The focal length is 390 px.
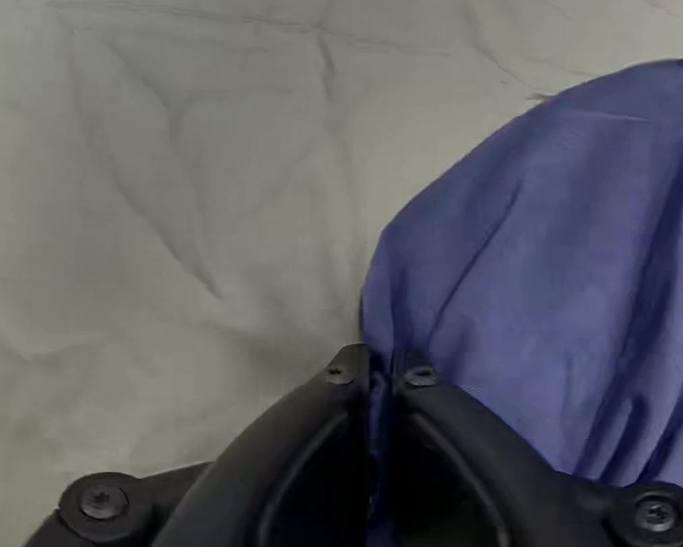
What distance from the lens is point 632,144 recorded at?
4.53 inches

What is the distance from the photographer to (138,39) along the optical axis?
134 mm

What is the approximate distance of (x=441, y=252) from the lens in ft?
0.347

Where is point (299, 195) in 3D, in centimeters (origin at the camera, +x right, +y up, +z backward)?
(-1.3, 2.3, -11.3)

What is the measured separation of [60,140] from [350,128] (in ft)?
0.371

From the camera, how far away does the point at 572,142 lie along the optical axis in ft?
0.380

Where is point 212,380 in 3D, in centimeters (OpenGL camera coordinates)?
(-3.4, -2.9, -9.8)

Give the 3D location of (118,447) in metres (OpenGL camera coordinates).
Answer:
(-0.062, -0.051, -0.092)

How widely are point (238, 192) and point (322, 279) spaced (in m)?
0.037

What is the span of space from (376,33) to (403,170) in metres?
0.067

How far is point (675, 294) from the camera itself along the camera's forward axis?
94 mm

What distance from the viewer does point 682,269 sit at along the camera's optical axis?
0.313 feet

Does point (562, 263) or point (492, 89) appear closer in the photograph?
point (562, 263)

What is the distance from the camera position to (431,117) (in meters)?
0.122

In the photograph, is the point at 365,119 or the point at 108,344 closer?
the point at 108,344

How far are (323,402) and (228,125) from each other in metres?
0.092

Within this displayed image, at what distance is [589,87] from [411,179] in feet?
0.318

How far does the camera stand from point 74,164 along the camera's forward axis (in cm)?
11.6

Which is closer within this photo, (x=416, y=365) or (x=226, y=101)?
(x=416, y=365)

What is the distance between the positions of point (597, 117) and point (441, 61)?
0.067 m

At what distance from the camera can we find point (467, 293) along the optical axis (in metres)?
0.101
